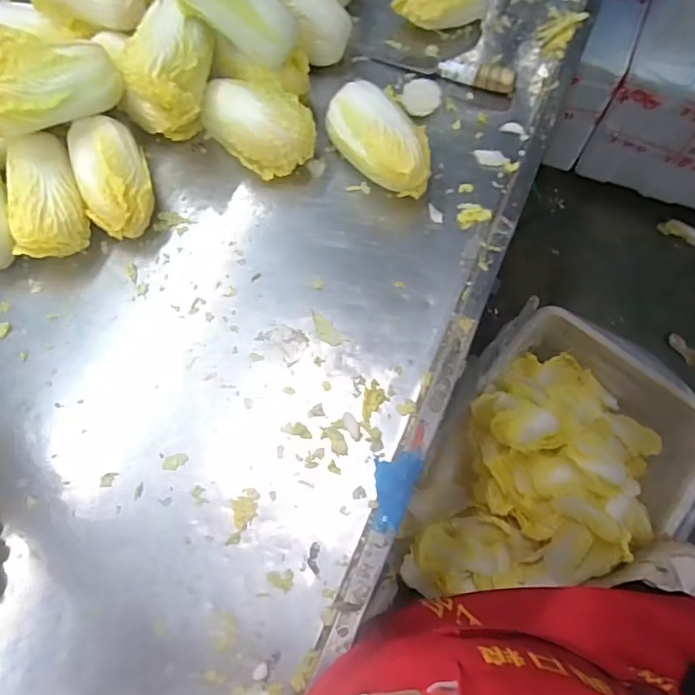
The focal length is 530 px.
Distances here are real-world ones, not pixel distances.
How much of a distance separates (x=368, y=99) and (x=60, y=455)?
0.480 meters

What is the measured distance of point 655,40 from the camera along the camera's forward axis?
3.692ft

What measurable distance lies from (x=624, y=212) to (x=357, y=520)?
1.317 meters

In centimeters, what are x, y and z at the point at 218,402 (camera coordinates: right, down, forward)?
(-12.8, 5.4, 52.3)

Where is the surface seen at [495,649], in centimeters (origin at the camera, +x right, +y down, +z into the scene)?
(10.8, 22.0, 38.6)

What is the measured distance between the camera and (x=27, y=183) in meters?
0.528

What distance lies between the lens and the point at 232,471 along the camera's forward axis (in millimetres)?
498

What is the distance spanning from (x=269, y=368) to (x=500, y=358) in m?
0.621

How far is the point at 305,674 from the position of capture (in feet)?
1.411

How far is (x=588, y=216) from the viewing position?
56.63 inches

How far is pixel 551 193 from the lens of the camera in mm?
1453

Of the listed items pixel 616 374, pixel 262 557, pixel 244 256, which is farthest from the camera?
pixel 616 374

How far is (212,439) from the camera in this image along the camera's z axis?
511 millimetres

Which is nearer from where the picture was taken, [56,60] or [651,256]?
[56,60]

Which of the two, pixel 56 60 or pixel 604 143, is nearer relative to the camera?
pixel 56 60

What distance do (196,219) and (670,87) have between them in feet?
3.458

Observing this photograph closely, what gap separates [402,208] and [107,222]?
0.315 metres

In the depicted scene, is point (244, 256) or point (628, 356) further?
point (628, 356)

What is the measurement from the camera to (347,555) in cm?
46.5

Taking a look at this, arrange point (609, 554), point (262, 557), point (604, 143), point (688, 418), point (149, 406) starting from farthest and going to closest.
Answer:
point (604, 143) > point (688, 418) > point (609, 554) > point (149, 406) > point (262, 557)

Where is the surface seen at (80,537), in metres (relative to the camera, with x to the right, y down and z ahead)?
(-0.243, 0.173, 0.483)

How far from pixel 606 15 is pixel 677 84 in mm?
243

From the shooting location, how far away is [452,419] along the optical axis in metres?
0.976
